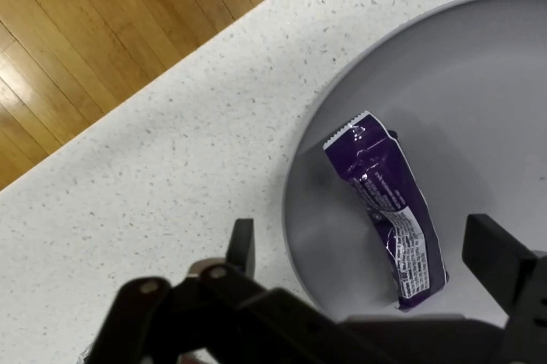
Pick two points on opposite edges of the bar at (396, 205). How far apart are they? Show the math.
Actual size ~ 3.6 cm
Edges: (370, 218), (421, 194)
Size in the image = sqrt((421 - 370)**2 + (218 - 194)**2) = 56 px
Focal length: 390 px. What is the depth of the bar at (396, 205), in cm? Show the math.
Depth = focal length * actual size / size in the image = 390 * 3.6 / 56 = 25.1 cm
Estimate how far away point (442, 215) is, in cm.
27.0
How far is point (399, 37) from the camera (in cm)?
21.8
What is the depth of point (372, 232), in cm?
27.8
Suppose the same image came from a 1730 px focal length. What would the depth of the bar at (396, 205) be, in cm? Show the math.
Depth = focal length * actual size / size in the image = 1730 * 3.6 / 56 = 111.2 cm
